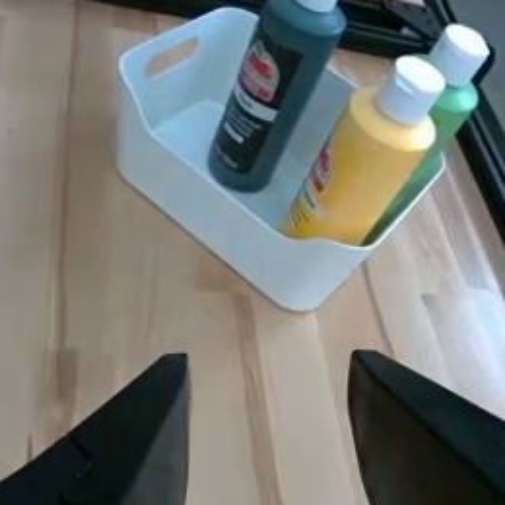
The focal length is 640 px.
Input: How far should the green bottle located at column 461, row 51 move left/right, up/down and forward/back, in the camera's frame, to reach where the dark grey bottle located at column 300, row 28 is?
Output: Left by 8.6 cm, then up by 1.9 cm, then forward by 1.6 cm
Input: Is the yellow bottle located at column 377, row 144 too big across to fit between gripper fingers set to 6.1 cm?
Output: No
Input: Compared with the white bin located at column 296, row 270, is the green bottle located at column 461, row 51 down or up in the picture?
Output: Up
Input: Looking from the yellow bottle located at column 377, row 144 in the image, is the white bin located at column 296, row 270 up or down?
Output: Down
